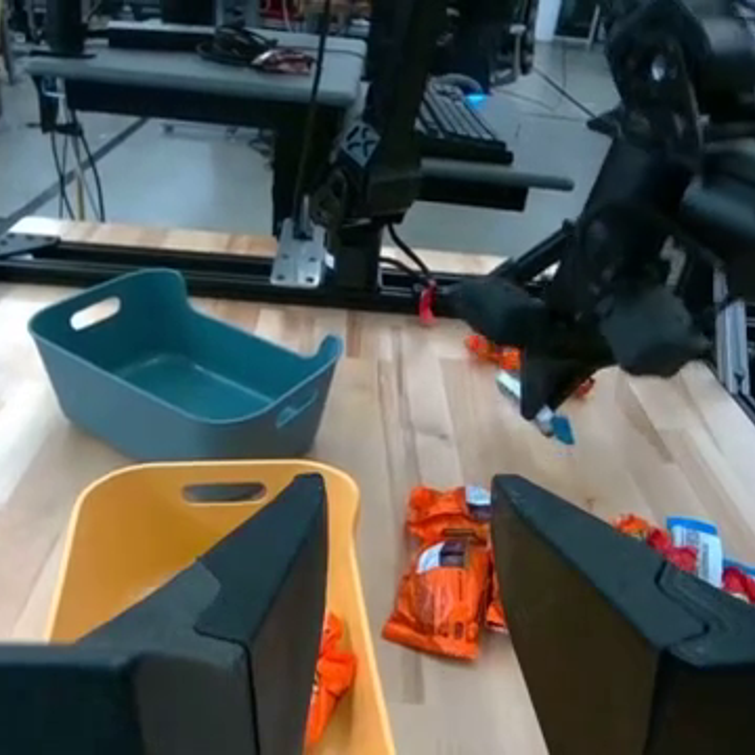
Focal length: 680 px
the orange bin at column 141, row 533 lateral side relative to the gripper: Left.
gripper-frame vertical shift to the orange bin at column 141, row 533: 0.148 meters down.
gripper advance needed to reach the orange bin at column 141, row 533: 0.224 meters.
